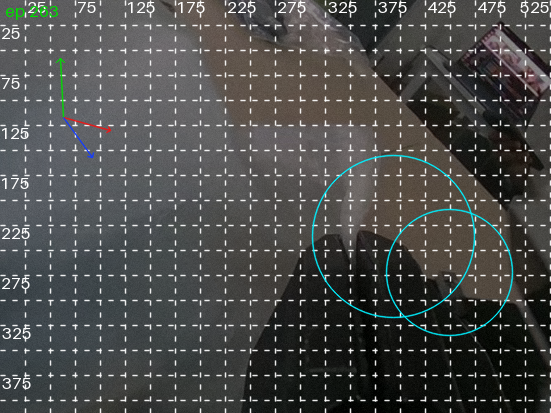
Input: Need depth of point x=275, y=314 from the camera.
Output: Approx. 7.1 cm.
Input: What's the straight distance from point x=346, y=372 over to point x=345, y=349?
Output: Approx. 0.4 cm.
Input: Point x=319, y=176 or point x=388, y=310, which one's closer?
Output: Point x=388, y=310.
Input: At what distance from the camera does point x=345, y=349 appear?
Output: Approx. 6.3 cm.
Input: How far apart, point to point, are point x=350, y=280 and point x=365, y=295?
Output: Approx. 0.3 cm.
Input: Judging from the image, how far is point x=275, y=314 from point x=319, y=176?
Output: Approx. 4.3 cm.
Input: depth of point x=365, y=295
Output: Approx. 7.4 cm.
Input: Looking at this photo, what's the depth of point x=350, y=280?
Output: Approx. 7.5 cm.
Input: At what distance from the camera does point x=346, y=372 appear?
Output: Approx. 6.0 cm.
